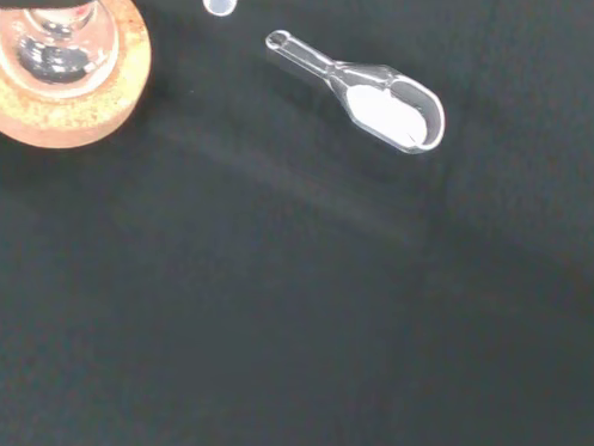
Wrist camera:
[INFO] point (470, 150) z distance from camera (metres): 0.421
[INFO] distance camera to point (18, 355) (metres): 0.316
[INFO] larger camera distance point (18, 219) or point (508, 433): point (508, 433)
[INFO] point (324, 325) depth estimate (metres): 0.368
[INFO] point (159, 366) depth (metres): 0.335
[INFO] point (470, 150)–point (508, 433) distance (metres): 0.160
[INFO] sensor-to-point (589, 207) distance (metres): 0.445
